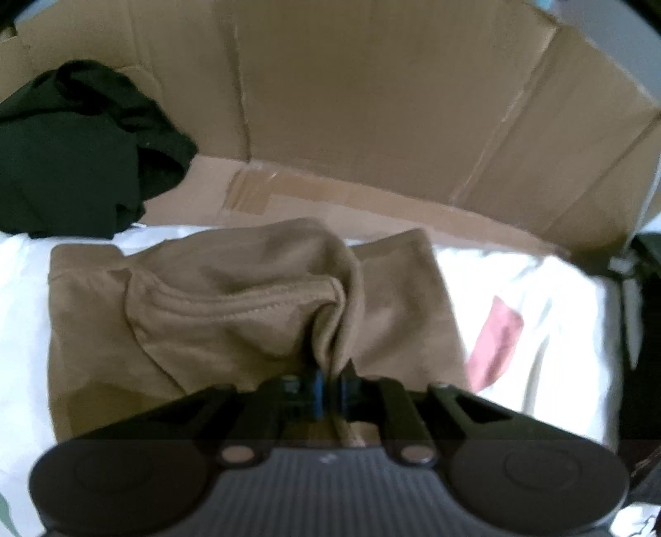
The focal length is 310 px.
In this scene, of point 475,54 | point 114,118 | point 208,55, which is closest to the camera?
point 475,54

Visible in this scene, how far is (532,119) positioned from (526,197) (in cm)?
9.2

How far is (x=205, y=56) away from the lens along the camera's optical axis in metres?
0.176

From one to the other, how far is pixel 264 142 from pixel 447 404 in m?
0.263

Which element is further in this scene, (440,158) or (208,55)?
(440,158)

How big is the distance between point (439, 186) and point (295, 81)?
6.27 inches

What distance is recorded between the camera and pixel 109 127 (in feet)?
0.641

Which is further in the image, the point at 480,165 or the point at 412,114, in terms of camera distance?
the point at 480,165

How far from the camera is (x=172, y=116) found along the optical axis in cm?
23.8

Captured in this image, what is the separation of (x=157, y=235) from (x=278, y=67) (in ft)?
0.509

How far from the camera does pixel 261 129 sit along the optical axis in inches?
9.53

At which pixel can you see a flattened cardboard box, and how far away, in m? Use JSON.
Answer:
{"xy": [372, 103], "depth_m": 0.200}

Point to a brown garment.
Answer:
[231, 313]

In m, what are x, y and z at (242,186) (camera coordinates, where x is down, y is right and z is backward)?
(-0.093, -0.076, -0.253)

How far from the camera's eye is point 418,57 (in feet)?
0.507

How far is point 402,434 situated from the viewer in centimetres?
6.6

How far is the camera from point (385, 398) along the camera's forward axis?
86 millimetres

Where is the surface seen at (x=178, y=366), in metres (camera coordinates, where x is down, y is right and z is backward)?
(0.039, -0.077, -0.140)

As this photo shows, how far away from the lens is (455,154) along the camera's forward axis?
8.85 inches

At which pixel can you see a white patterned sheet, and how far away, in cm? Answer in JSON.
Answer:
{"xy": [557, 330], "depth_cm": 20.0}
